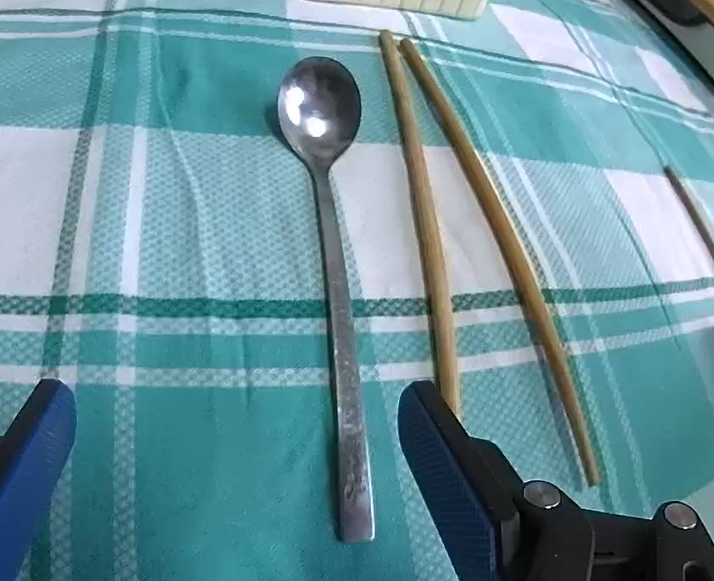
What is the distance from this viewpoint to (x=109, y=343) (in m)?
0.14

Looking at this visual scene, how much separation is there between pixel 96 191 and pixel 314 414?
10.3 centimetres

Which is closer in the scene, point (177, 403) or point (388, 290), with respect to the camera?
point (177, 403)

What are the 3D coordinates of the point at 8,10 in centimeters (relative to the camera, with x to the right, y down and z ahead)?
(-17.1, -14.5, 19.6)

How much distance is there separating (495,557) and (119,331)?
0.375 ft

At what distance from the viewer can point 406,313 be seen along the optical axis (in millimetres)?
175

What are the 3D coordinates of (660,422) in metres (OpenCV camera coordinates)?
(0.129, 0.055, 0.188)

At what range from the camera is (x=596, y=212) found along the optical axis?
246 mm

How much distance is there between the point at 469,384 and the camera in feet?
0.55

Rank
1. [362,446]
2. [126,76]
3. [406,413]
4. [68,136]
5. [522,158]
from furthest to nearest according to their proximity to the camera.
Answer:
[522,158], [126,76], [68,136], [362,446], [406,413]

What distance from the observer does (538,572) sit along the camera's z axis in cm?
6.6

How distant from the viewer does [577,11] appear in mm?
425

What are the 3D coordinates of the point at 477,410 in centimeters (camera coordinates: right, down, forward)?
(4.0, 3.8, 16.4)

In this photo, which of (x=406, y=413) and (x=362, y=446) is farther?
(x=362, y=446)

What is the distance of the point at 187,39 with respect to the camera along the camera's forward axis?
21.9 centimetres

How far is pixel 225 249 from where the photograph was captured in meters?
0.17

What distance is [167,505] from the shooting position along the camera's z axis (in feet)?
0.39

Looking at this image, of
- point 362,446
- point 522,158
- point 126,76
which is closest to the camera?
point 362,446

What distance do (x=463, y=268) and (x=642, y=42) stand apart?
44.1 cm

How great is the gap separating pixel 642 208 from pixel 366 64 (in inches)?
6.85

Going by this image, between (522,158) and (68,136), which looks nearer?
(68,136)

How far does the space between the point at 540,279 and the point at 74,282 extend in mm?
170

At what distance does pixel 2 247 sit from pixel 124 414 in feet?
0.23
